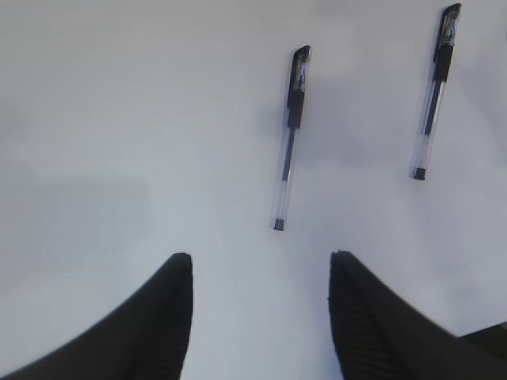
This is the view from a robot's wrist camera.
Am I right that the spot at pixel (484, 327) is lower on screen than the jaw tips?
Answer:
Yes.
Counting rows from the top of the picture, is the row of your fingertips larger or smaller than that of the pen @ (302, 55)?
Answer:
The row number is larger for the fingertips.
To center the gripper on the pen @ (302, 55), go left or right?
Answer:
Right, as far as I can tell.
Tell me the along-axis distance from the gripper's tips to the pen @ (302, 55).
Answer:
23.2 cm from the fingertips.
